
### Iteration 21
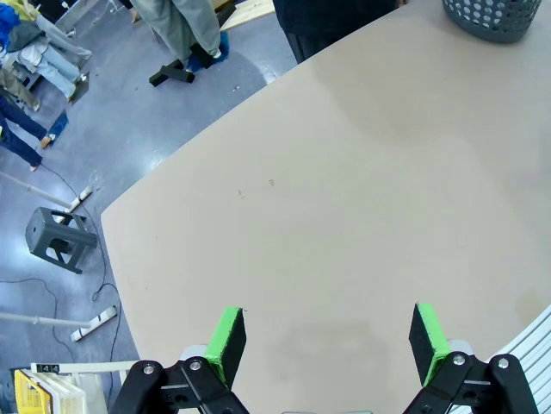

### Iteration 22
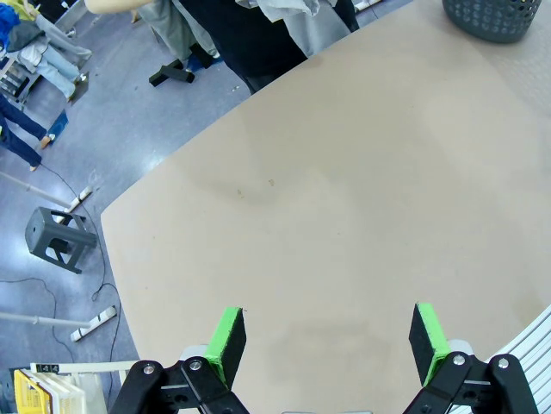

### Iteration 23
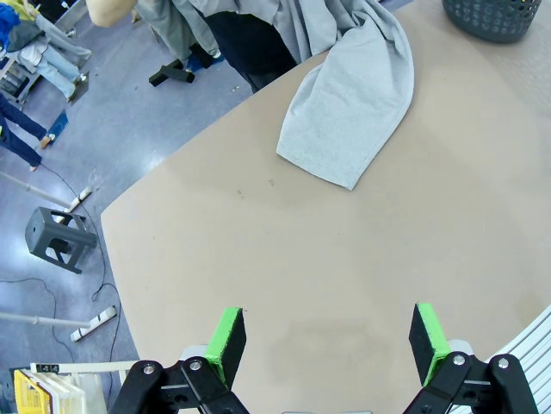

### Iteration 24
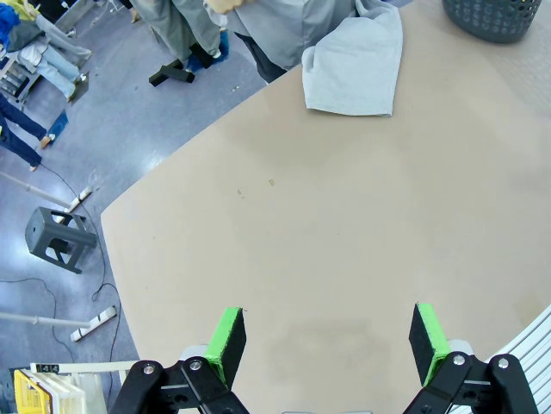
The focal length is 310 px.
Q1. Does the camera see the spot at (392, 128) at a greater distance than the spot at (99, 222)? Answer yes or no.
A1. no

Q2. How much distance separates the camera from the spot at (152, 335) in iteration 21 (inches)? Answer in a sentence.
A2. Along the camera's viewing axis, the spot at (152, 335) in iteration 21 is 19.5 in out.

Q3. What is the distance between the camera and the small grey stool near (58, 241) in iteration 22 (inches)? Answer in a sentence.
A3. The distance from the camera to the small grey stool near (58, 241) in iteration 22 is 65.6 in.

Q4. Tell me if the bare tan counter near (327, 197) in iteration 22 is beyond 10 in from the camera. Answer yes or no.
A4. yes

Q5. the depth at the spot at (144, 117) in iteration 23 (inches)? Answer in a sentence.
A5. The camera sees the spot at (144, 117) in iteration 23 at a depth of 76.7 in.

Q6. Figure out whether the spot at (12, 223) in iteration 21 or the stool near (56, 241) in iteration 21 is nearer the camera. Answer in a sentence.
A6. Of the stool near (56, 241) in iteration 21 and the spot at (12, 223) in iteration 21, the one in front from the camera's view is the stool near (56, 241) in iteration 21.

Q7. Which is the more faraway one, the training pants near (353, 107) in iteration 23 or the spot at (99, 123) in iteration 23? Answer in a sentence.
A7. Out of the training pants near (353, 107) in iteration 23 and the spot at (99, 123) in iteration 23, the one further from the camera is the spot at (99, 123) in iteration 23.

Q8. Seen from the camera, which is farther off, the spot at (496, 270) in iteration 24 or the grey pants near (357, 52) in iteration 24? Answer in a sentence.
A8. Between the spot at (496, 270) in iteration 24 and the grey pants near (357, 52) in iteration 24, the object deeper in the scene is the grey pants near (357, 52) in iteration 24.

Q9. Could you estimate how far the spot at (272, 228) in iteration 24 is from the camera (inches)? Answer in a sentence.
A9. Looking through the camera, the spot at (272, 228) in iteration 24 is about 18.6 in away.

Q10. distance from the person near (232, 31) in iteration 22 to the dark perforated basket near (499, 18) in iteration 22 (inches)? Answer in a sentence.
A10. As the crow flies, the person near (232, 31) in iteration 22 to the dark perforated basket near (499, 18) in iteration 22 is 19.9 in.

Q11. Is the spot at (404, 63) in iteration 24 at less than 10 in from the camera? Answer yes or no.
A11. no

